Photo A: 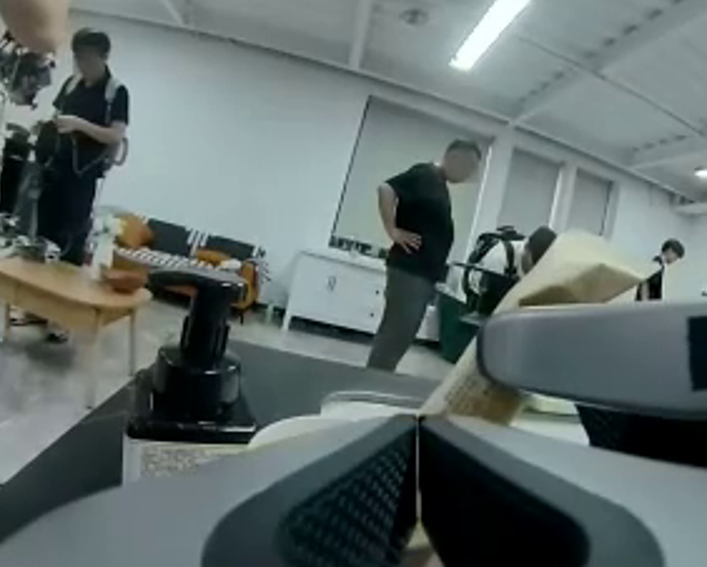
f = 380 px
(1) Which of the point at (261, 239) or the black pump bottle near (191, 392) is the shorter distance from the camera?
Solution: The black pump bottle near (191, 392).
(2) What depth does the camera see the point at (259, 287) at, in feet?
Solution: About 12.2 ft from the camera.
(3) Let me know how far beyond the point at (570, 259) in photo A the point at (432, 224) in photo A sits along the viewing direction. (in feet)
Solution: The gap is 6.2 ft.
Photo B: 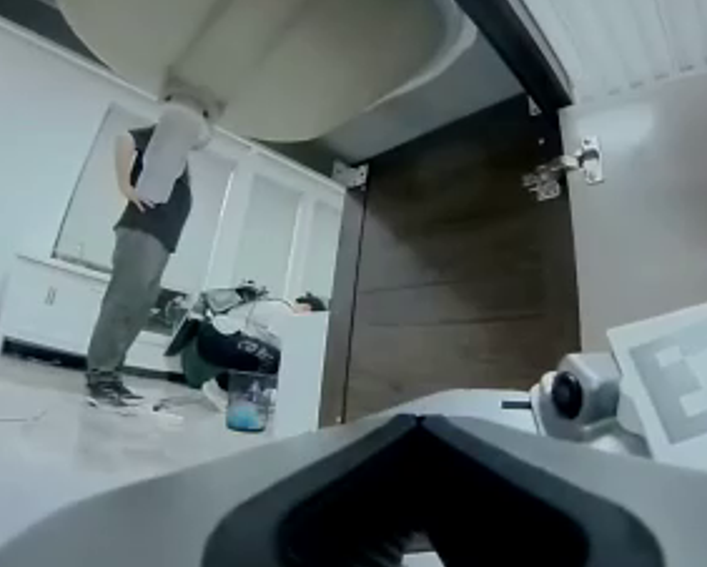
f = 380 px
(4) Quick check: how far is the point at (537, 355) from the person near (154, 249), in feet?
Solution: Just about 6.2 ft.
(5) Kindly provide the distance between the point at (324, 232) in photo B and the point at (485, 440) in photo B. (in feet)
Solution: I'd say 16.7 ft.
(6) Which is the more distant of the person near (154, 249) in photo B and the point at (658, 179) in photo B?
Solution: the person near (154, 249) in photo B
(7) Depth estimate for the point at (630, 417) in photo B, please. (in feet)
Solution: The camera is 0.3 ft from the point at (630, 417) in photo B.
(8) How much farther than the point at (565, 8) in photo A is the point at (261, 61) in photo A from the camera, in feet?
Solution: The point at (261, 61) in photo A sits 5.3 ft further back.
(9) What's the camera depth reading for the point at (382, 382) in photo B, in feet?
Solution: 1.9 ft or so.
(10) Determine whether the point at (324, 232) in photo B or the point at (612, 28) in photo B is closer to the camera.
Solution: I'd say the point at (612, 28) in photo B.
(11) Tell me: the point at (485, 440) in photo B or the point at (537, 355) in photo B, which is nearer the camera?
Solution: That's the point at (485, 440) in photo B.
